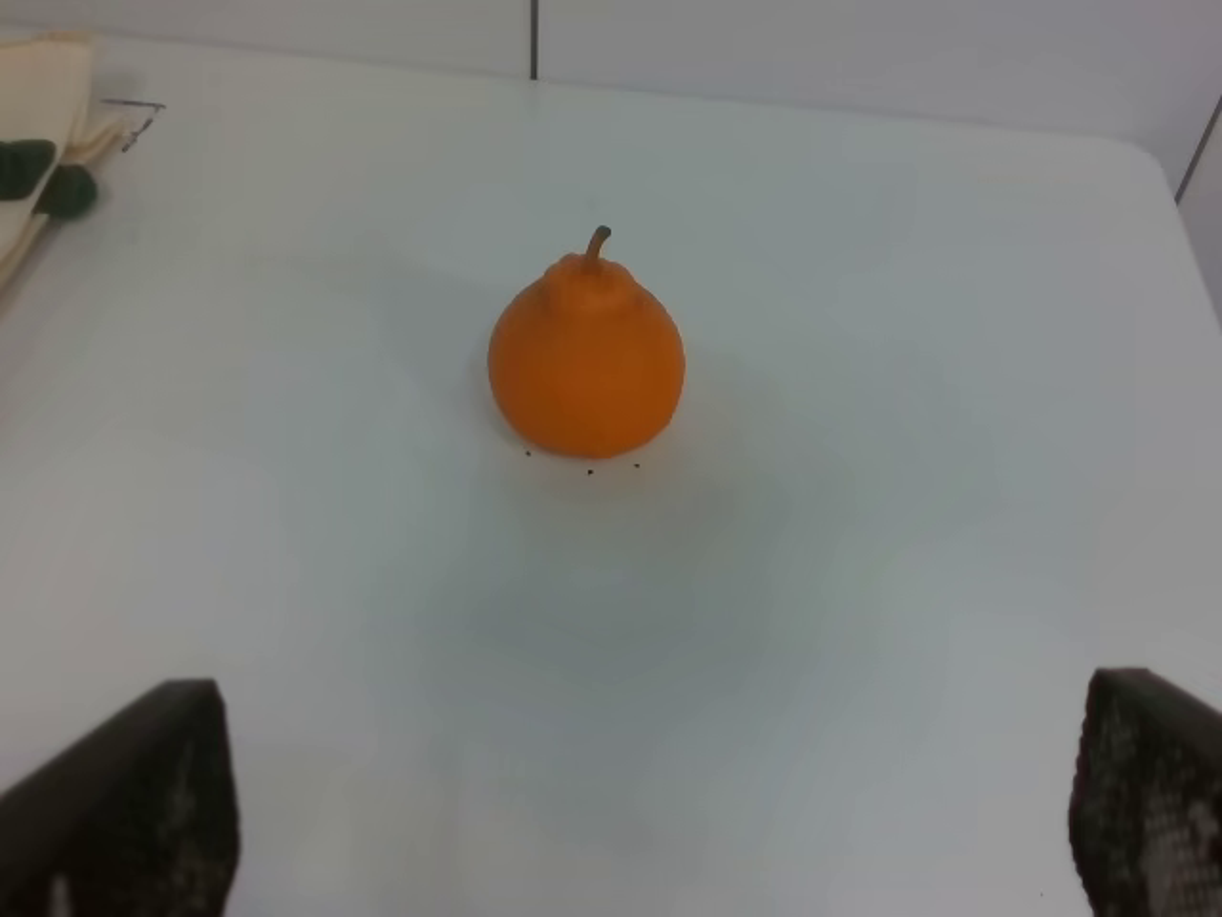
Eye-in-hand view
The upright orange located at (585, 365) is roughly 3.2 inches across.
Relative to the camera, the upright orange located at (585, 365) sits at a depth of 17.9 inches.
